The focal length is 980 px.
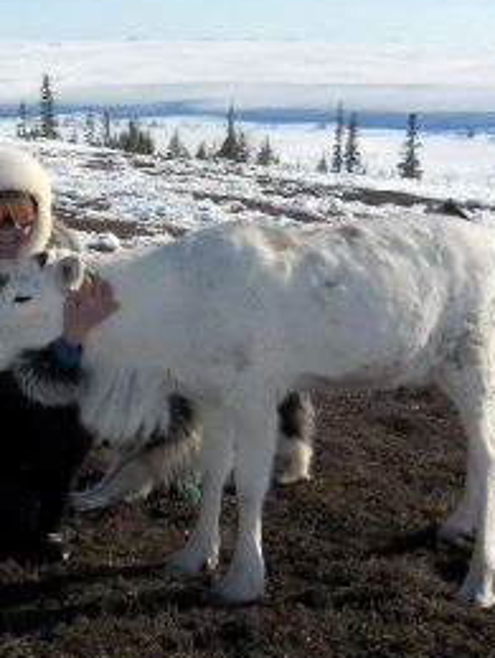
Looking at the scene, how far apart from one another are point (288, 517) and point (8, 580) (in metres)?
1.96

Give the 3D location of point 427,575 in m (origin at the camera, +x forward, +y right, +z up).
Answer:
(5.75, 1.02, -1.41)

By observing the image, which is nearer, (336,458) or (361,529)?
(361,529)

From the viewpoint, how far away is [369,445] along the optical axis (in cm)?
802

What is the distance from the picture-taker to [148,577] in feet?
18.2

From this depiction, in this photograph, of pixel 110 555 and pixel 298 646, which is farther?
pixel 110 555

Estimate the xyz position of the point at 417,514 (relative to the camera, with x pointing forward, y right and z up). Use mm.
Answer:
(6683, 1113, -1234)

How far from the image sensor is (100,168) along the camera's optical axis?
25867mm

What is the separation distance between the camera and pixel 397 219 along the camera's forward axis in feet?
20.5

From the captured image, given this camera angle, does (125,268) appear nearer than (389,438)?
Yes

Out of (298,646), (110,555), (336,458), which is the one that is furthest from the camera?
(336,458)

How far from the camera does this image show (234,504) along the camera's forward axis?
670 cm

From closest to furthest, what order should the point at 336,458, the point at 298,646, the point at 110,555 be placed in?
the point at 298,646
the point at 110,555
the point at 336,458

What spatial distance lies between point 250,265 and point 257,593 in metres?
1.79

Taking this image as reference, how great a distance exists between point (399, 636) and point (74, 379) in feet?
7.19

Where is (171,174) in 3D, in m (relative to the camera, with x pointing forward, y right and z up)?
(25.93, -2.03, 4.07)

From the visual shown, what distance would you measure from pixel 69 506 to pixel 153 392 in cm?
110

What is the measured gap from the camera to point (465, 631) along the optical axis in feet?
16.9

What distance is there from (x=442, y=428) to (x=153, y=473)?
3.28 meters

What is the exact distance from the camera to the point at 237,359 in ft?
17.8

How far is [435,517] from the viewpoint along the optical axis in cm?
667

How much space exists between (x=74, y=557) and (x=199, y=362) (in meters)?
1.40

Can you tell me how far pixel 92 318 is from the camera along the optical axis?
17.6 ft
